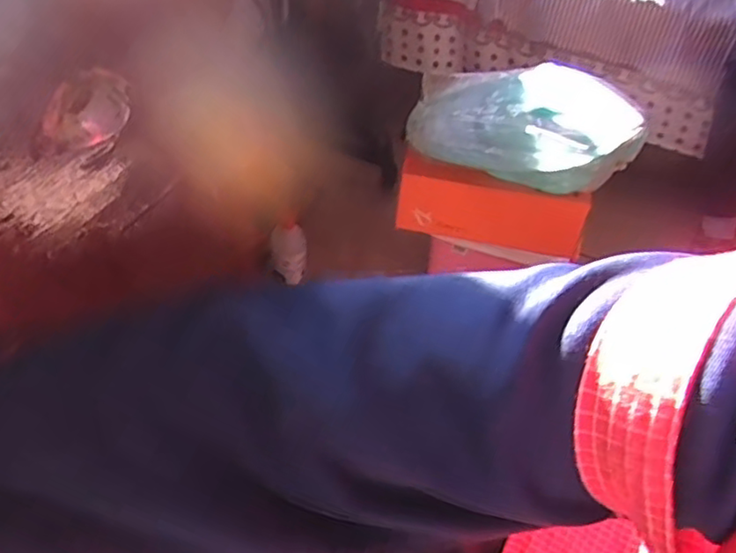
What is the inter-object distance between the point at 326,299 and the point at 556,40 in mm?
1346

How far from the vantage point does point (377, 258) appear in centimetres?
141.9

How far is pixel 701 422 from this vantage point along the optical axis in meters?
0.184

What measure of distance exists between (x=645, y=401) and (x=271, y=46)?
1.362 m

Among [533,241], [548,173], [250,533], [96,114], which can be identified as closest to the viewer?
[250,533]

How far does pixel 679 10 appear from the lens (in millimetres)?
1290

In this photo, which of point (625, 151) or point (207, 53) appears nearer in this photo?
point (625, 151)

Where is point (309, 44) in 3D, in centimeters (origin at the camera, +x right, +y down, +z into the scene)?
(-13.1, -52.0, 146.2)

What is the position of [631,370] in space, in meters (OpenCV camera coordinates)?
(0.079, 0.028, 0.196)

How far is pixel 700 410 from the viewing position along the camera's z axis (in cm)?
18.3

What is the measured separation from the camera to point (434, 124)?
107.5 centimetres

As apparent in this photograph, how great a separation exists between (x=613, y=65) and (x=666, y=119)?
167 millimetres

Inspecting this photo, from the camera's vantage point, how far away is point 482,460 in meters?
0.221

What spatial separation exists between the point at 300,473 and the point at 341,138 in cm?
122.5

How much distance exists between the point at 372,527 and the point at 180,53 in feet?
3.837

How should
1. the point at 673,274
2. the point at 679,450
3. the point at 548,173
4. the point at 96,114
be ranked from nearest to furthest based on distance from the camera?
the point at 679,450 → the point at 673,274 → the point at 96,114 → the point at 548,173

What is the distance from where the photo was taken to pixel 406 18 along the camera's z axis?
1.518 meters

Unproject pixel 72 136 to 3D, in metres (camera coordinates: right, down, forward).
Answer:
(-0.156, -0.074, 0.345)

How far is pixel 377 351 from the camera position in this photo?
23.0cm

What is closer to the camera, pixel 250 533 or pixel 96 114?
pixel 250 533

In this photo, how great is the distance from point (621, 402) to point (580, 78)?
107.1 cm

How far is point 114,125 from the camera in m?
0.363

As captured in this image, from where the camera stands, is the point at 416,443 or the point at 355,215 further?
the point at 355,215
